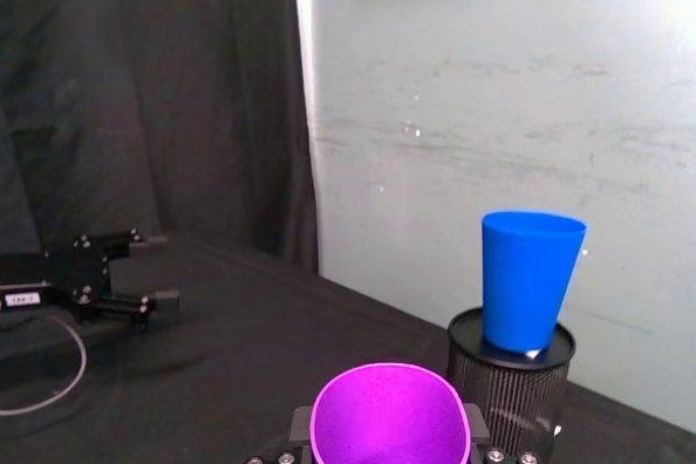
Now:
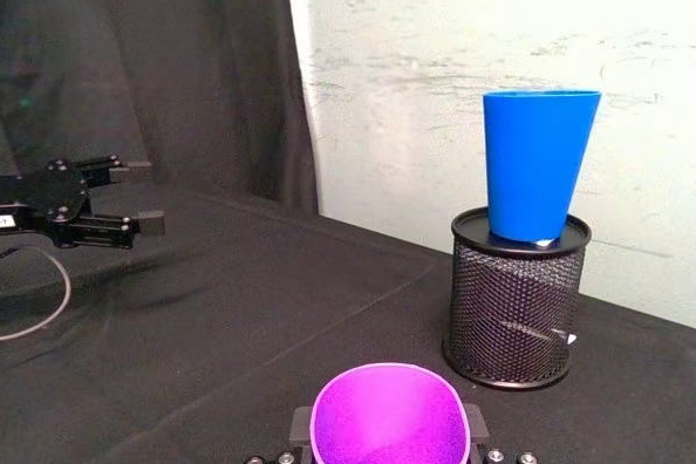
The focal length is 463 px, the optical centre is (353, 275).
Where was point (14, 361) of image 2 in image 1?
[26, 429]
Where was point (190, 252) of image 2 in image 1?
[196, 312]
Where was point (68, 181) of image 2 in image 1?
[92, 259]
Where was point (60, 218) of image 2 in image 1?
[84, 299]
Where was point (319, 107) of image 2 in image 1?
[324, 161]
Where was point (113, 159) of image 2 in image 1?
[133, 234]
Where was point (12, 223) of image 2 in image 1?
[37, 300]
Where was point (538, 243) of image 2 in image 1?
[527, 353]
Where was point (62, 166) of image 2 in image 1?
[86, 243]
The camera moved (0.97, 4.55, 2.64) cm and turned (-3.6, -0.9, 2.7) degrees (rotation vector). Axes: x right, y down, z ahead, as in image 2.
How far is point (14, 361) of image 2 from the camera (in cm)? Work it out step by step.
In image 1: (26, 429)
Lens distortion: small
Without the rotation = (26, 429) rotated by (3.6, 0.9, -2.7) degrees = (50, 410)
Parallax in y = 410 - 361 = 49 px
Pixels from centre = 410 - 275 = 135 px
Depth = (focal length × move down - pixels from centre × move ahead) / parallax = (463 × 4.55 - 135 × 2.64) / 49 = (2106.65 - 356.4) / 49 = 1750.25 / 49 = 35.7 cm
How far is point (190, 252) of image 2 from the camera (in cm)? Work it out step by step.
In image 1: (196, 312)
Lens distortion: small
Without the rotation = (196, 312) rotated by (3.6, 0.9, -2.7) degrees = (206, 290)
Parallax in y = 290 - 252 = 38 px
Pixels from centre = 290 - 275 = 15 px
Depth = (focal length × move down - pixels from centre × move ahead) / parallax = (463 × 4.55 - 15 × 2.64) / 38 = (2106.65 - 39.6) / 38 = 2067.05 / 38 = 54.4 cm
